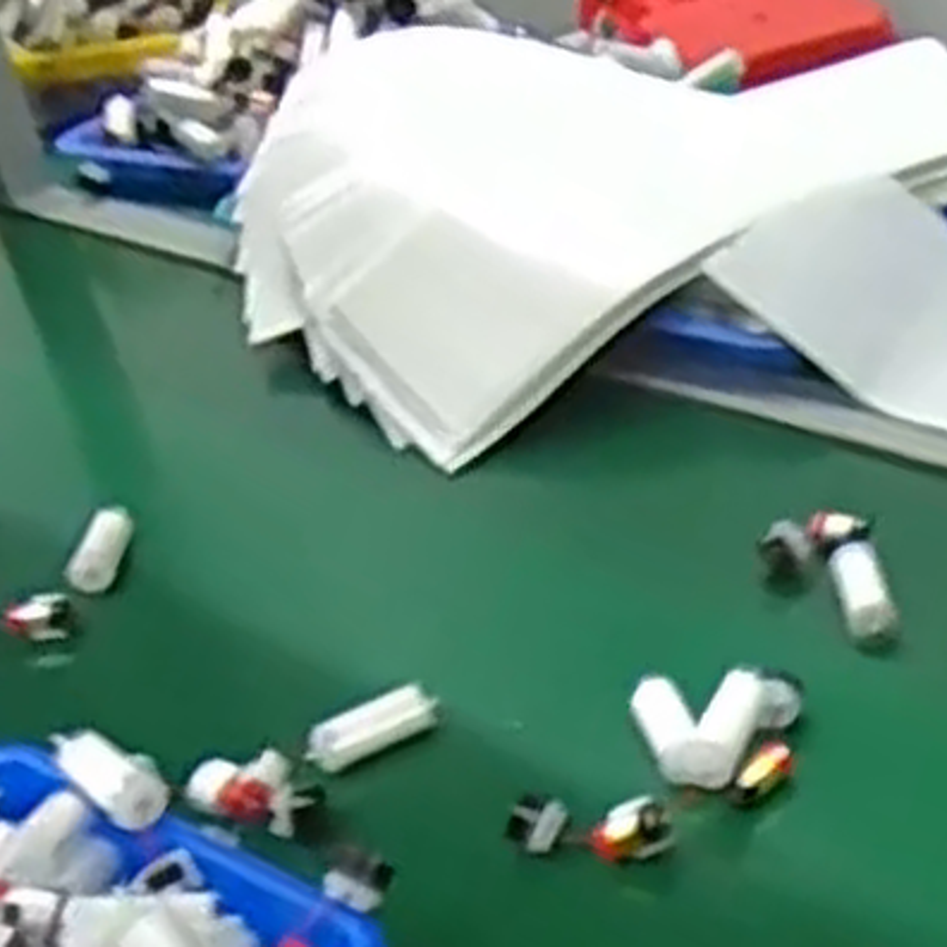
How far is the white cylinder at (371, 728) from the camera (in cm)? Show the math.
Opposite edges: (306, 758), (435, 697)
True size ≈ 6.1 cm
Apparent size = √((435 − 306)² + (758 − 697)²) = 143 px
Focal length ≈ 1760 px
Distance = focal length × true size ÷ apparent size = 1760 × 6.1 ÷ 143 = 75.1 cm
